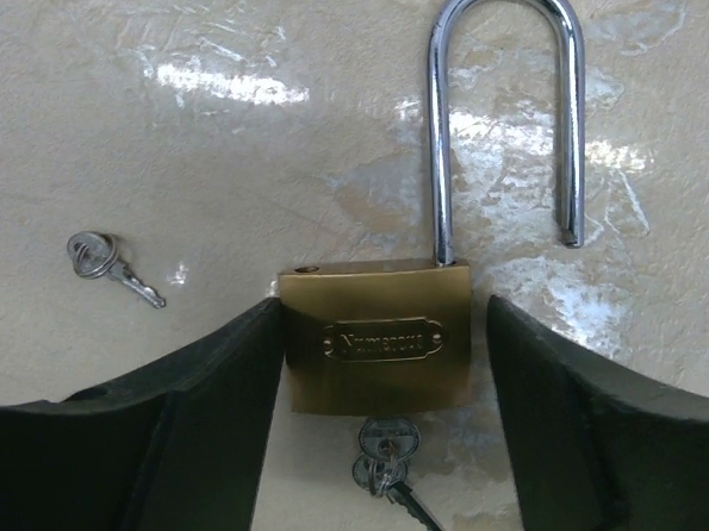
Would a coin placed midway between the thin metal key at [92, 251] and the brass padlock at [378, 329] be on the right of the brass padlock at [378, 329] in the photo? no
If someone said the thin metal key at [92, 251] is to the right of the brass padlock at [378, 329] in this photo, would they be wrong? yes
